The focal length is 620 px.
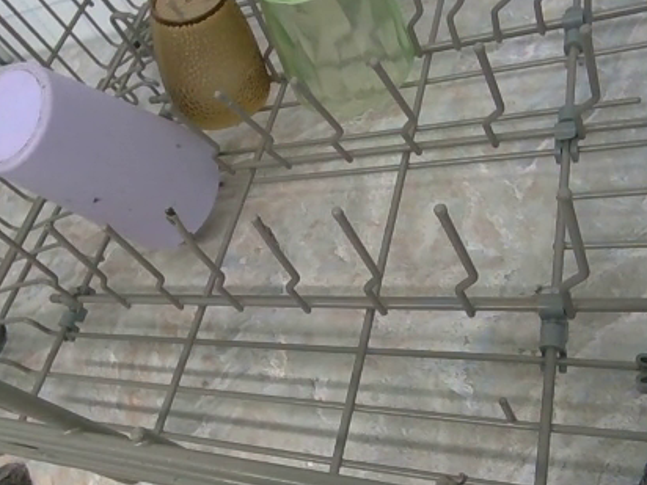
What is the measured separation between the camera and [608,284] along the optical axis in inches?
11.88

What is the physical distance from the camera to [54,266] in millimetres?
474

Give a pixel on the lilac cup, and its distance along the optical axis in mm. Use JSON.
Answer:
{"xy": [96, 154], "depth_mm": 332}

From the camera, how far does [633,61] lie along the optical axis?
1.206 ft

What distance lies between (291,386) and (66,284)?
220 millimetres

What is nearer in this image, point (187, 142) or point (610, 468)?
point (610, 468)

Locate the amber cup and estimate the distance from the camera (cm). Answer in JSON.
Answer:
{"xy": [209, 43], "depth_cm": 38.3}

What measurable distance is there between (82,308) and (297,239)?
0.502 ft

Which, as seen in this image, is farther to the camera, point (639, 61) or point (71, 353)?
point (71, 353)

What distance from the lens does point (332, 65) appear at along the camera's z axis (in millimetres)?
363

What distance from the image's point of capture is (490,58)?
42.3 cm

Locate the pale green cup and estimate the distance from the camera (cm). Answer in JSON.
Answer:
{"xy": [335, 5], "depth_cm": 33.6}

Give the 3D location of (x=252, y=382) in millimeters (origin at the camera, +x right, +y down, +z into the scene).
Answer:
(-42, 82, 358)

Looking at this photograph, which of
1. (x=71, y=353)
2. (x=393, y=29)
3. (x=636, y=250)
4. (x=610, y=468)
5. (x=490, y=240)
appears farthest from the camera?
(x=71, y=353)

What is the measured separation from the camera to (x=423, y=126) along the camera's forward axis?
0.407 m

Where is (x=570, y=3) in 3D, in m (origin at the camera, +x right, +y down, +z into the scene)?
(0.160, -0.154, 0.403)

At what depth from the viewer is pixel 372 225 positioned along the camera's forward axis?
388 millimetres

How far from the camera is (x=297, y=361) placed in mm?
353

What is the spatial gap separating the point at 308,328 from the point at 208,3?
0.206 m

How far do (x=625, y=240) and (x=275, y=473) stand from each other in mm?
237
